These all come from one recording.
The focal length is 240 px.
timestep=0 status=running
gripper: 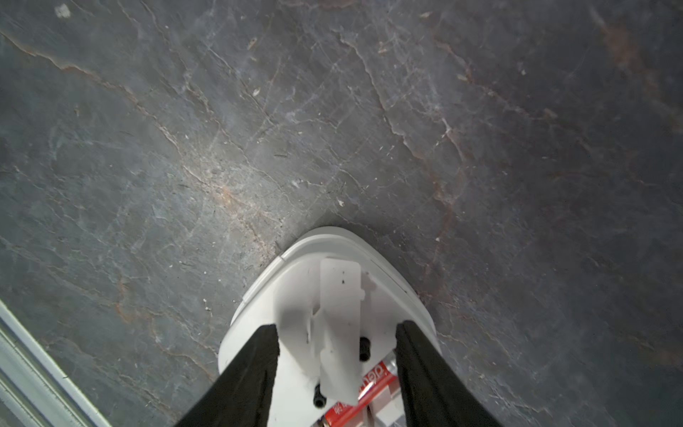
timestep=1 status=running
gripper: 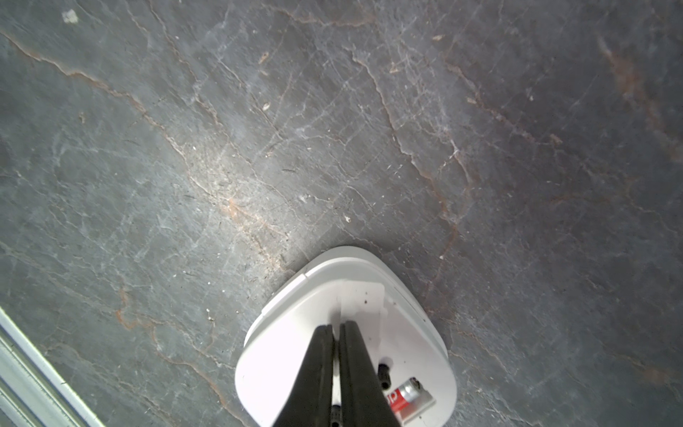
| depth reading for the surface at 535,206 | 132 mm |
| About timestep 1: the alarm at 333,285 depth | 102 mm |
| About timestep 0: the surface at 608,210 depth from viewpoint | 130 mm |
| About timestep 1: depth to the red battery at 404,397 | 112 mm |
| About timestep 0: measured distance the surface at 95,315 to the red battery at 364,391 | 176 mm |
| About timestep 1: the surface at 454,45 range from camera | 119 mm |
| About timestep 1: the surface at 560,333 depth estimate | 146 mm |
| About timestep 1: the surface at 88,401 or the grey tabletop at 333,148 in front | the grey tabletop at 333,148 |
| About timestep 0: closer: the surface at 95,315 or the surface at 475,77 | the surface at 475,77 |
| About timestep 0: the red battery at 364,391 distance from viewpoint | 114 mm |
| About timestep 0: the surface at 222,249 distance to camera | 143 mm |
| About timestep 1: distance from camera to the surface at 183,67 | 124 mm |
